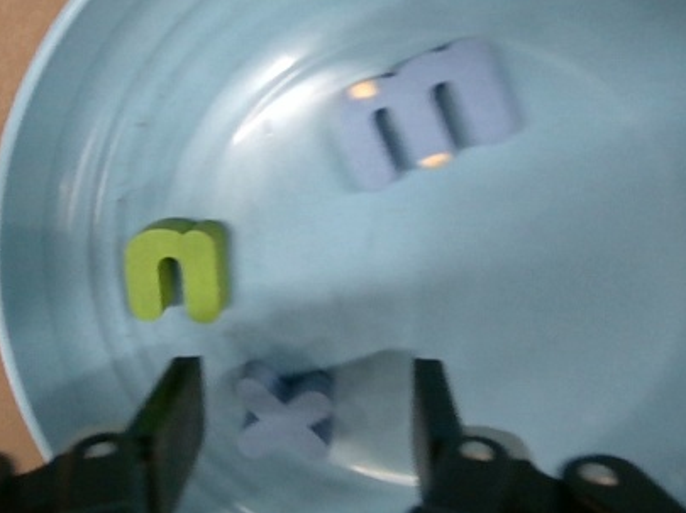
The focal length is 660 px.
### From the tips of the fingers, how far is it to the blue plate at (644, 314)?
about 8.7 cm

